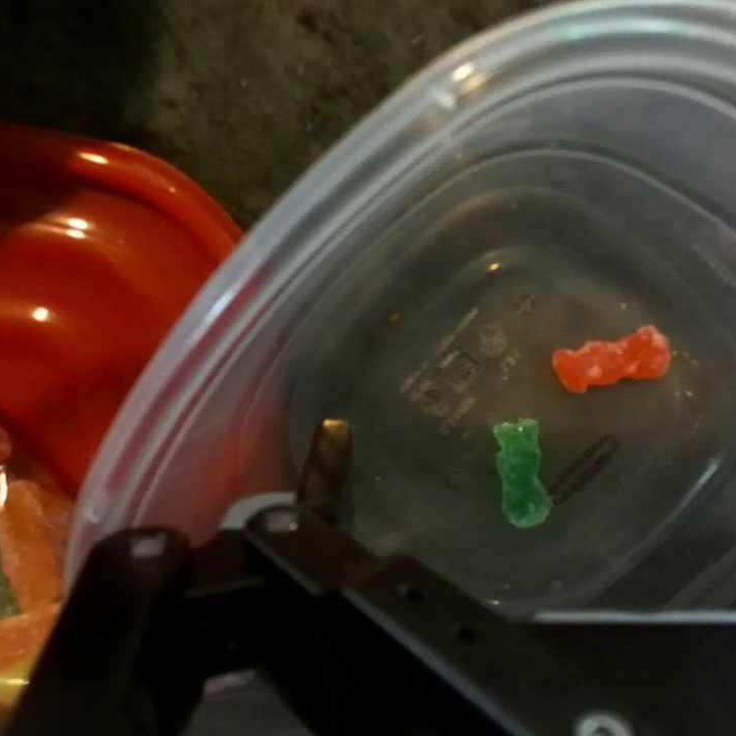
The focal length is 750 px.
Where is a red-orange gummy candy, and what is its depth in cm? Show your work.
Pixel: (610, 359)
Opposite edges: (558, 378), (670, 347)
Size in pixels = sqrt((670 - 558)^2 + (378 - 347)^2) = 116 px
Real size ≈ 3.0 cm
Depth = focal length * real size / size in pixels = 750 * 3.0 / 116 = 19.4 cm
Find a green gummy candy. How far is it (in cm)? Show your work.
Pixel: (521, 475)
Opposite edges: (515, 422), (530, 527)
Size in pixels = sqrt((530 - 515)^2 + (527 - 422)^2) = 106 px
Real size ≈ 3.0 cm
Depth = focal length * real size / size in pixels = 750 * 3.0 / 106 = 21.2 cm
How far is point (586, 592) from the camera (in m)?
0.215
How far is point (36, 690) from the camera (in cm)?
8.2
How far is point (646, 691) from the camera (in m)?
0.083
